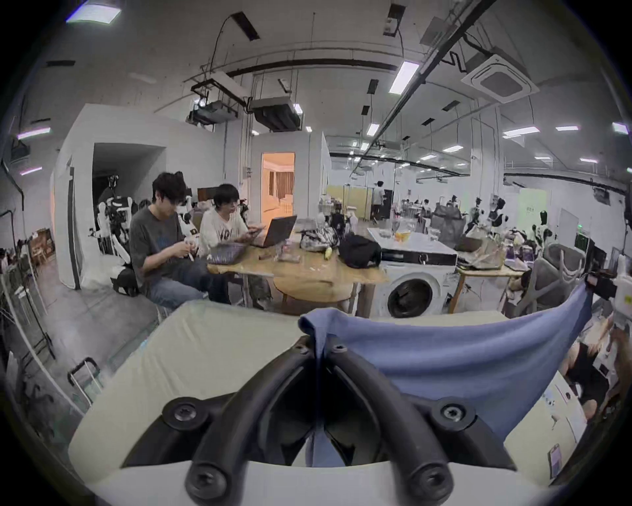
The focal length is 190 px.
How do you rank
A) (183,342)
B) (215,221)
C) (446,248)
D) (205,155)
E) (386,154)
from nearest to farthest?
1. (183,342)
2. (446,248)
3. (215,221)
4. (205,155)
5. (386,154)

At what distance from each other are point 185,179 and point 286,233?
14.085ft

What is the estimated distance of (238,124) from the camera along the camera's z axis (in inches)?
177.43

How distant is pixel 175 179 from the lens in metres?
0.882

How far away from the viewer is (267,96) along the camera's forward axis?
457.2 centimetres

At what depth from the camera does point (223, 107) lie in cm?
354.6

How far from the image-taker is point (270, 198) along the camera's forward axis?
619.7 centimetres

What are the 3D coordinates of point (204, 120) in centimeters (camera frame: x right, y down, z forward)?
(-321.4, -382.2, 384.7)

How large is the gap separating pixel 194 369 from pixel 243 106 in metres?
5.873

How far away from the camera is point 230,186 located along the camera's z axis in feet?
4.434

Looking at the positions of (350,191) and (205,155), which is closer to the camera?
(205,155)

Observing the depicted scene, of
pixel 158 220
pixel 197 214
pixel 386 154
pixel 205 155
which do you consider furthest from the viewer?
pixel 386 154

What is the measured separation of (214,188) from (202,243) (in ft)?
13.481

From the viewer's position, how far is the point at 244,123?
4600 mm

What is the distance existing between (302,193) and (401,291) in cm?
516.1

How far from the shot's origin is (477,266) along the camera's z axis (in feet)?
3.424

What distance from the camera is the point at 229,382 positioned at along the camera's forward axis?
47.7 centimetres

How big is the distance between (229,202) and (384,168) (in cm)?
744.9

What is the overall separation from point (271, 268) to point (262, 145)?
5798mm

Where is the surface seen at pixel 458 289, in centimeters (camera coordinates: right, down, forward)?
(108.9, 27.4, 115.3)

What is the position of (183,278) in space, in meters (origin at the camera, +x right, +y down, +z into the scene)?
(-0.974, 0.184, 1.143)

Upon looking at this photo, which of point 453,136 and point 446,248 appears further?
point 453,136

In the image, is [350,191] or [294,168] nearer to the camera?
[294,168]
